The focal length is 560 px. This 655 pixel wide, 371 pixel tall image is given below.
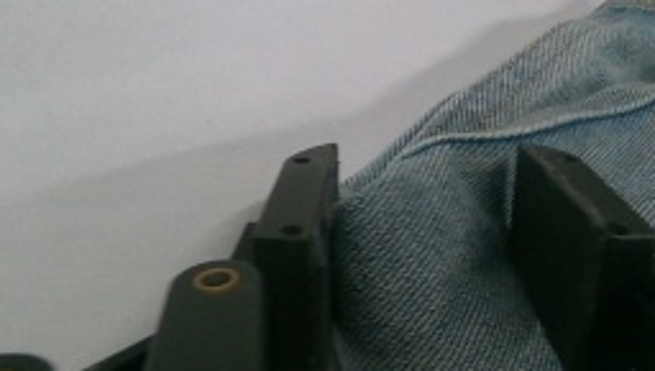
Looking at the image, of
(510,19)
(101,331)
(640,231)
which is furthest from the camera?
(510,19)

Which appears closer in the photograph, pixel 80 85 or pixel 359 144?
pixel 80 85

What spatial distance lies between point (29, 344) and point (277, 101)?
0.063 meters

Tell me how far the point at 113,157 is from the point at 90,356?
3.4 cm

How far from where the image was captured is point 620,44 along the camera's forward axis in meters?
0.137

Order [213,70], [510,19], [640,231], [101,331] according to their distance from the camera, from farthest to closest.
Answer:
[510,19], [213,70], [101,331], [640,231]

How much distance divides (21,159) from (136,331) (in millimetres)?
34

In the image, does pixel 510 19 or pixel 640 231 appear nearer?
pixel 640 231

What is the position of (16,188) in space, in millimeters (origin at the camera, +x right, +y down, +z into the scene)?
(-50, 0, 94)

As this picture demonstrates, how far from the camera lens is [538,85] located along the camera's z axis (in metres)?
0.121

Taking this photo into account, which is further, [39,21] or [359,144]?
[359,144]

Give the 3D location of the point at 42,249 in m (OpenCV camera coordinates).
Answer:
(-0.045, 0.010, 0.092)

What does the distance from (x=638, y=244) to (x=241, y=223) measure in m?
0.069

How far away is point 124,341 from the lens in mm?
93

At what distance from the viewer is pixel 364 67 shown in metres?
0.133

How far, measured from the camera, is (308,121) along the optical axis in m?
0.122

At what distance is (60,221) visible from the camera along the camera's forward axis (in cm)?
9.5

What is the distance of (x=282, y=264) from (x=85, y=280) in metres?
0.042

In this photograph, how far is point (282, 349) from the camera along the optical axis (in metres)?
0.071

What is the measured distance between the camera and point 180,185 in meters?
0.105

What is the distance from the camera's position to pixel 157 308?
0.318 feet

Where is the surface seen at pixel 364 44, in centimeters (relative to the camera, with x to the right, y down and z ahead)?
(0.9, -3.4, 13.6)

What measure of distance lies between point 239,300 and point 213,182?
4.9 cm
